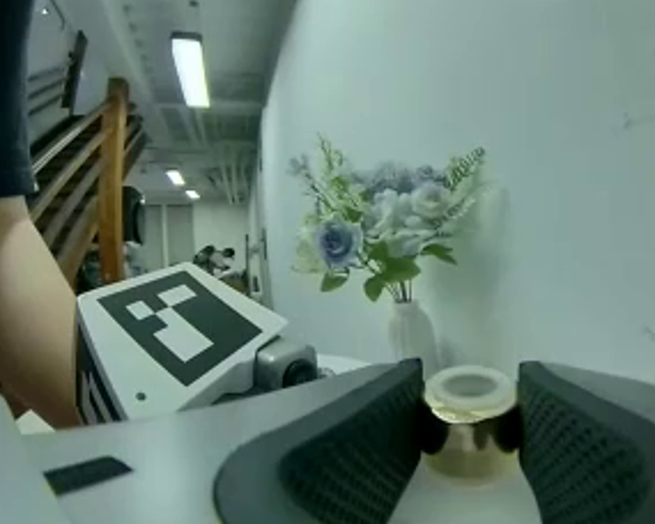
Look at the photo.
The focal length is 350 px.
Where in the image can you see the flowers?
(391, 221)
